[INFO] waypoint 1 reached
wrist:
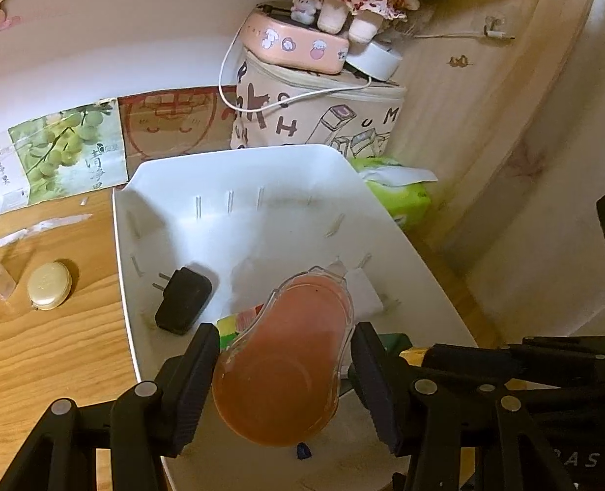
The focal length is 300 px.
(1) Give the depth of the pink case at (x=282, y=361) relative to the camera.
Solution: The depth is 0.102 metres.
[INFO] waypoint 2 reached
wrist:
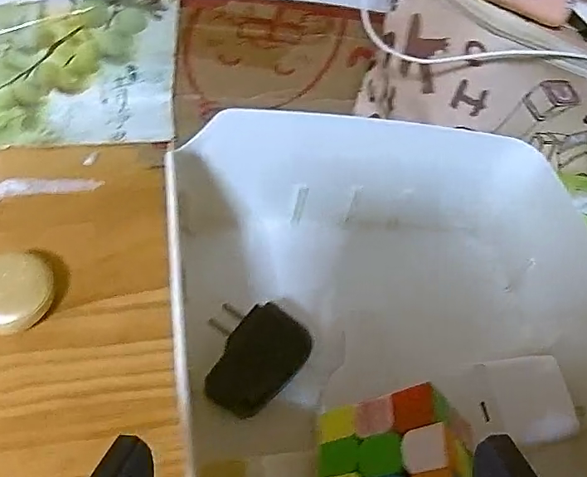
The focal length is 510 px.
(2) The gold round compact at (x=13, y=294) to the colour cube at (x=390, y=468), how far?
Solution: Best guess: 0.217 metres.
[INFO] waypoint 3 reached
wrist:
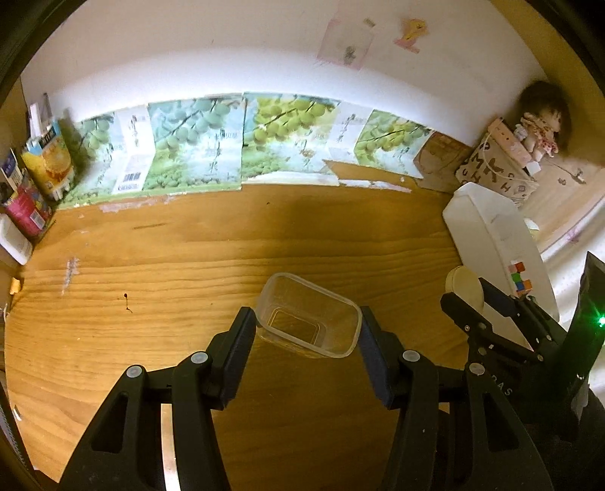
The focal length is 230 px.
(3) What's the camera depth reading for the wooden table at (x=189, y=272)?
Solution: The camera is 0.238 metres from the wooden table at (x=189, y=272).
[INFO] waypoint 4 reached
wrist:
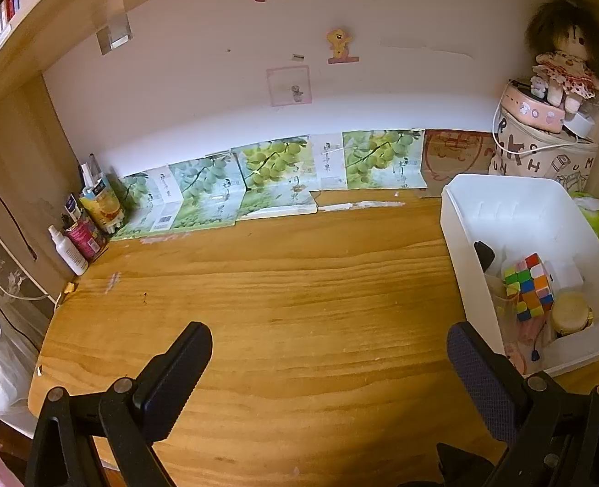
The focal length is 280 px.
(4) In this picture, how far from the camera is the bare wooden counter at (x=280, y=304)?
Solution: 0.381 metres from the camera.
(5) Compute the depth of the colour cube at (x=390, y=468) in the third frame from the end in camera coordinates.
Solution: About 0.173 metres from the camera.
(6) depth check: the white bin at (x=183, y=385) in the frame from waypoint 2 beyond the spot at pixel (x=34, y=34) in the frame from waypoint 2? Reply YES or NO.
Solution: NO
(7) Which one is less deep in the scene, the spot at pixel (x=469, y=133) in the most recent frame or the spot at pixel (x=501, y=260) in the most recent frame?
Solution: The spot at pixel (x=501, y=260) in the most recent frame is nearer.
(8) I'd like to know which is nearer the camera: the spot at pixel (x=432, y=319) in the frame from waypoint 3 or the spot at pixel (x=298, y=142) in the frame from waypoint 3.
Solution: The spot at pixel (x=432, y=319) in the frame from waypoint 3.
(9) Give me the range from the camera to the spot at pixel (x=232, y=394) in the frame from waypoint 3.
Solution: I'd estimate 0.070 metres.
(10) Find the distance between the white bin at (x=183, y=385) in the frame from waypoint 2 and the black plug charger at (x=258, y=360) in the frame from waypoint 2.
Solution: ~0.084 metres
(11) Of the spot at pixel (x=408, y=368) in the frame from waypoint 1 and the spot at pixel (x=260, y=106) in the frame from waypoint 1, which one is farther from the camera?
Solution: The more distant is the spot at pixel (x=260, y=106) in the frame from waypoint 1.
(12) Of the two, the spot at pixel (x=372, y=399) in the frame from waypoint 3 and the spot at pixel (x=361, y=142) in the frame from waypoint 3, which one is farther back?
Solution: The spot at pixel (x=361, y=142) in the frame from waypoint 3, it's more distant.
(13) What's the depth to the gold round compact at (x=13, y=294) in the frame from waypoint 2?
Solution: The gold round compact at (x=13, y=294) in the frame from waypoint 2 sits about 0.253 metres away.
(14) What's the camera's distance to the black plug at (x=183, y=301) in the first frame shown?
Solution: The camera is 0.243 metres from the black plug at (x=183, y=301) in the first frame shown.
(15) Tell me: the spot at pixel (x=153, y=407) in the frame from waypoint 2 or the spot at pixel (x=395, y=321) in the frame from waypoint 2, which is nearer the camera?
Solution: Should be the spot at pixel (x=153, y=407) in the frame from waypoint 2.
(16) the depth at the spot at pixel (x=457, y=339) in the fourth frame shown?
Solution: It's roughly 0.093 metres from the lens.
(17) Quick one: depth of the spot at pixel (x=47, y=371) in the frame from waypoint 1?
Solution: 0.181 metres, roughly.
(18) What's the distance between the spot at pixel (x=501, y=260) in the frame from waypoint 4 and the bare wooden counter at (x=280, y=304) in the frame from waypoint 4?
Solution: approx 0.340 metres
